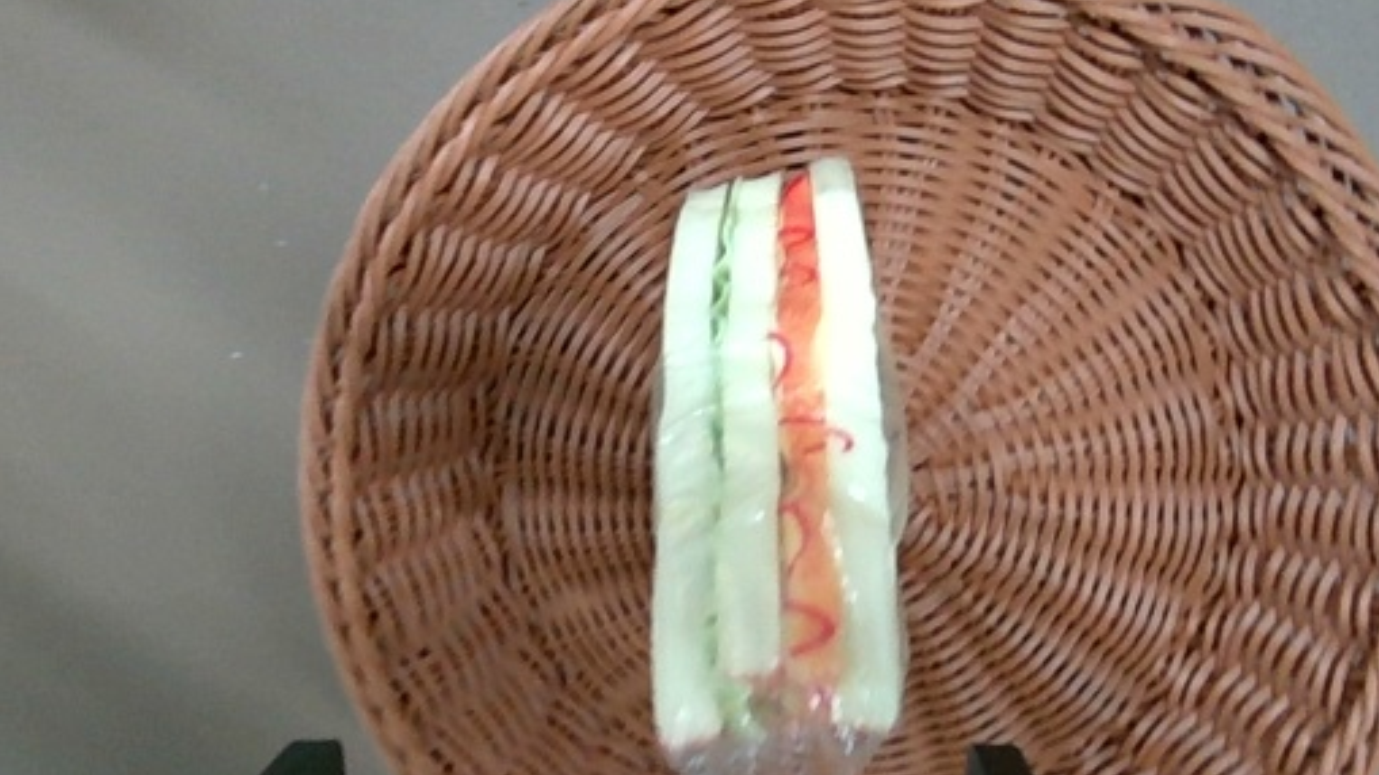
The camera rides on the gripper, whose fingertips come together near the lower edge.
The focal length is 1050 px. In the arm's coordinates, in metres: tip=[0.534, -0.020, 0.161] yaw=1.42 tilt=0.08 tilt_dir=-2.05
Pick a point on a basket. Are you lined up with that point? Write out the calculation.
Basket: pixel (1182, 369)
Where the gripper would land: (692, 667)
Gap right in the picture ≈ 0.127 m
Gap up in the picture ≈ 0.047 m
Picture right, in the arm's axes = (cos(yaw), sin(yaw)) = (cos(1.42), sin(1.42)) = (0.150, 0.989)
Picture up, in the arm's axes = (-sin(yaw), cos(yaw)) = (-0.989, 0.150)
Move = gap right × picture right + gap up × picture up = 0.127 × (0.150, 0.989) + 0.047 × (-0.989, 0.150) = (-0.027, 0.133) m
Goal = tip + move = (0.534, -0.020) + (-0.027, 0.133) = (0.507, 0.113) m
Length of the move = √((-0.027)² + 0.133²) = 0.136 m
Lined up (within 0.02 m)? 0.136 ≥ 0.02, so no
